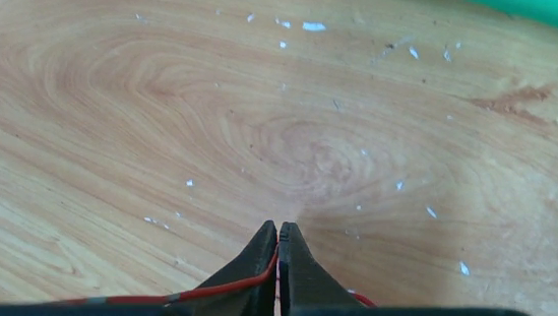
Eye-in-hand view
Of point (445, 5) and point (58, 119), the more remote from the camera is point (58, 119).
The distance between the lens and point (505, 13) is 14cm.
Of point (488, 42) and point (128, 312), nearest the camera position is point (128, 312).
Measured from the camera, point (490, 230) is 14cm away.
The range from the camera to point (191, 200) is 18cm.
Point (505, 13) and point (488, 42) are 1cm apart.
